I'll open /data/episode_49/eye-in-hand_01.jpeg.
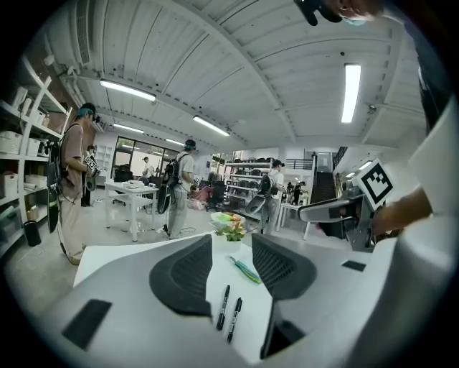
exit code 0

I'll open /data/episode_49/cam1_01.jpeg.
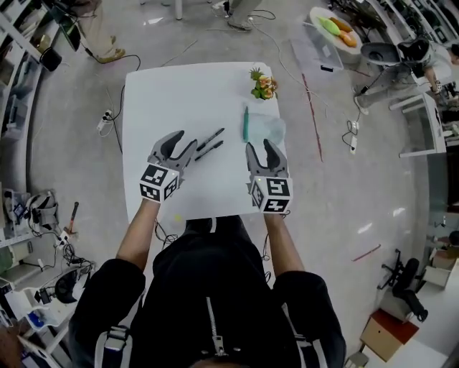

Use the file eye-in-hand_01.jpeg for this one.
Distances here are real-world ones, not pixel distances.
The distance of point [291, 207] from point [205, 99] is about 3.36 meters.
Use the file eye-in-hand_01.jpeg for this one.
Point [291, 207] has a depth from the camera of 2.51 meters.
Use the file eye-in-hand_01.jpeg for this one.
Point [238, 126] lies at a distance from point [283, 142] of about 1.59 meters.
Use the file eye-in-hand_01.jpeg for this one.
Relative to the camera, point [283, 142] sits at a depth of 3.29 meters.
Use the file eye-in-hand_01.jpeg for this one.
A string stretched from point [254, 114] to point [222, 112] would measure 0.84 meters.
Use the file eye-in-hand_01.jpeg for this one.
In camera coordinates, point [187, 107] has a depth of 2.33 meters.
